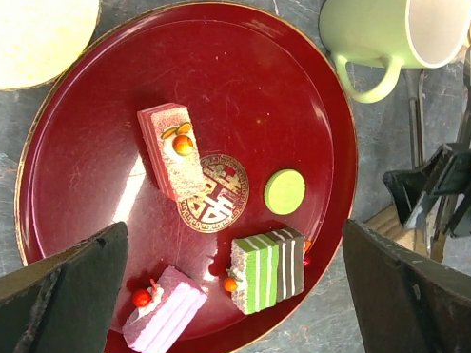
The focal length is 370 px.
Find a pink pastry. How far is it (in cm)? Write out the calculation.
Position in the image: (153, 325)
Edges: (136, 350), (190, 279)
Span in pixels = sqrt((190 - 136)**2 + (350 - 279)**2) = 89 px
Physical span ~ 6.8 cm
Distance from the camera = focal length * physical span / span in pixels = 370 * 6.8 / 89 = 28.3 cm
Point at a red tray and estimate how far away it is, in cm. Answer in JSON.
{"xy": [259, 89], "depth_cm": 32.4}
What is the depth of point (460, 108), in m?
0.498
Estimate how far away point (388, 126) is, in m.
0.430
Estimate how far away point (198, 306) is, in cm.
30.8
